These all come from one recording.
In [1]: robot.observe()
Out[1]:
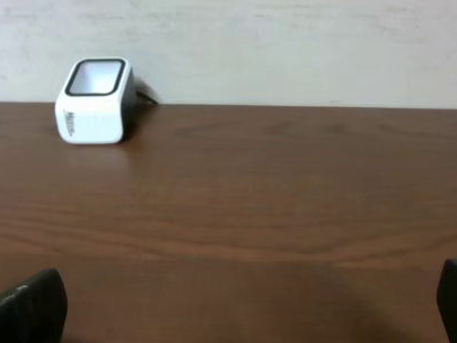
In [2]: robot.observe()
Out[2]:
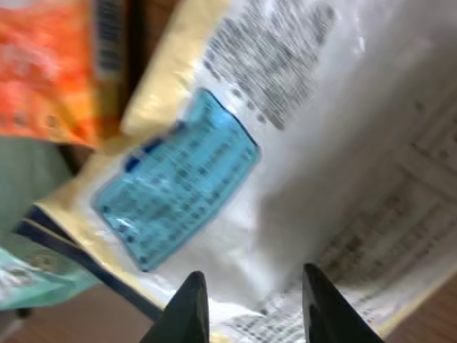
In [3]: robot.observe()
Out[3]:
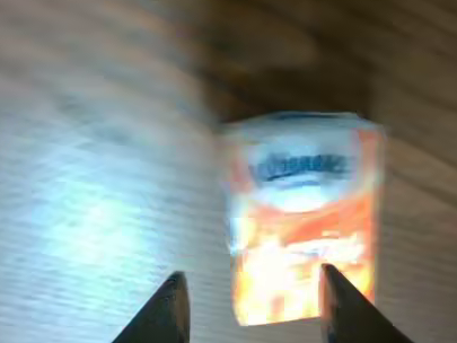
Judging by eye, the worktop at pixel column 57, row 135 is 0.132 m from the camera.
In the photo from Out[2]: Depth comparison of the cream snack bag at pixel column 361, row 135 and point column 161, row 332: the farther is the cream snack bag at pixel column 361, row 135.
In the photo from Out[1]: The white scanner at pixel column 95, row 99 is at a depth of 0.481 m.
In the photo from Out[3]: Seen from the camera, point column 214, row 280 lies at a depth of 0.161 m.
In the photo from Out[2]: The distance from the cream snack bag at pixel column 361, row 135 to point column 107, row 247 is 0.094 m.
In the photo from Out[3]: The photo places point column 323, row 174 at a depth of 0.114 m.
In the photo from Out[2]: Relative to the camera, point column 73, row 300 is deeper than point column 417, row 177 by 0.107 m.
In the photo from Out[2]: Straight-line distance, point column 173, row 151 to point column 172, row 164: 0.004 m.
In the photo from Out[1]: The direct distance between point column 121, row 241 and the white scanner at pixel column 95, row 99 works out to 0.221 m.
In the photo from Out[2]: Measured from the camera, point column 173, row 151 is 0.119 m away.
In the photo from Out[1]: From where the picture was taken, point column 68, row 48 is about 0.589 m away.
